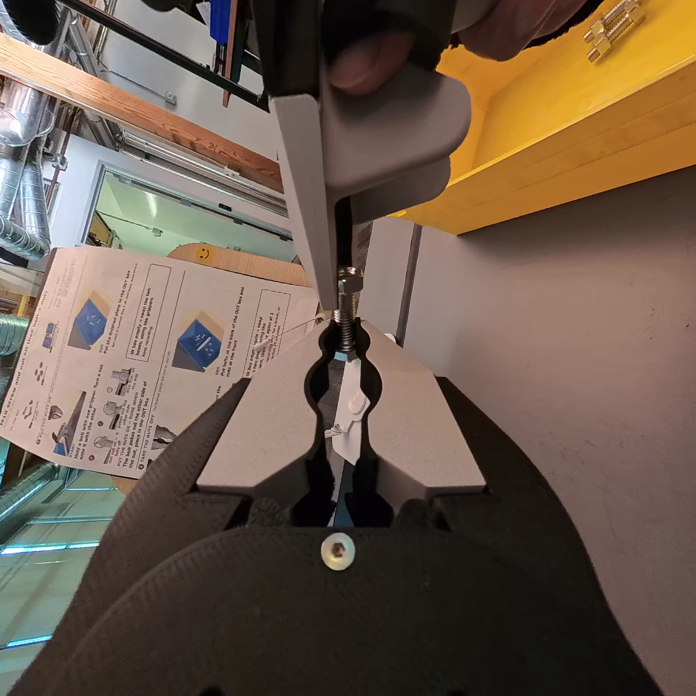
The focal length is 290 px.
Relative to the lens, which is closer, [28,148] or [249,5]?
[249,5]

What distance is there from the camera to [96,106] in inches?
84.90

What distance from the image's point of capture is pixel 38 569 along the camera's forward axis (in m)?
3.549

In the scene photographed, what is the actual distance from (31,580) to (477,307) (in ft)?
18.350

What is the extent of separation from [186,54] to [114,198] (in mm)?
2379

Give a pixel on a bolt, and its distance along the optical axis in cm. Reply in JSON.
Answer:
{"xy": [346, 320], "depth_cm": 13.2}

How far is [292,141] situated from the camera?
0.086m

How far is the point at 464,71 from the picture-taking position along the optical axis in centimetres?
35.8

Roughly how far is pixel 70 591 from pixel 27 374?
4881 millimetres

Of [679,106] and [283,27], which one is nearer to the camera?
[283,27]

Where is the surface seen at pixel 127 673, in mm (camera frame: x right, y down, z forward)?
(-29, 43, 39)

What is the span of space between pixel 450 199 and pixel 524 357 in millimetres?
170

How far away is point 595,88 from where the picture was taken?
0.868 feet

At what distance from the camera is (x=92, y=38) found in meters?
3.329

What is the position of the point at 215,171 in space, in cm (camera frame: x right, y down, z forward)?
(-186.5, -248.2, 410.9)

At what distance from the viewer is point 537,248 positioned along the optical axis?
0.941 ft

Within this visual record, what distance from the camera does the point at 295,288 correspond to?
0.400 m

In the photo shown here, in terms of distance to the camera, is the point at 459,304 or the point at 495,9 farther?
the point at 459,304
